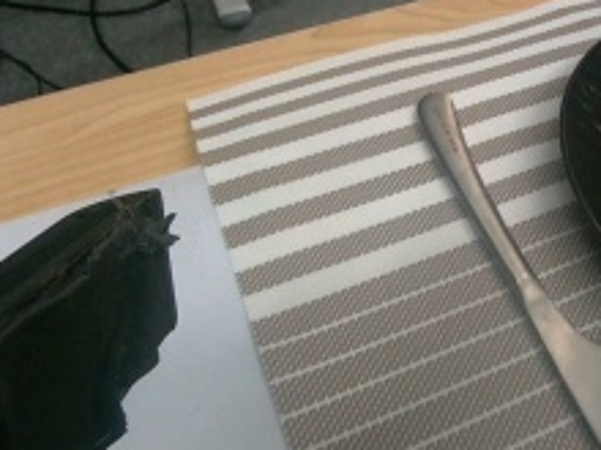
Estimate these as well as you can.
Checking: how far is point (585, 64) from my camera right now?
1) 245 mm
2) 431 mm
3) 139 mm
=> 1)
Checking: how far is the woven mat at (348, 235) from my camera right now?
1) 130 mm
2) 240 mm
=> 2)
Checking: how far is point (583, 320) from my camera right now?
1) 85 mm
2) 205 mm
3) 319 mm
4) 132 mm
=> 2)
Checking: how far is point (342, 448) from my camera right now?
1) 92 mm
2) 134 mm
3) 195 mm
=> 3)
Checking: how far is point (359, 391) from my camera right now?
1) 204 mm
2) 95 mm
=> 1)
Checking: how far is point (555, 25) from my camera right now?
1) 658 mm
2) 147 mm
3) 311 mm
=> 3)
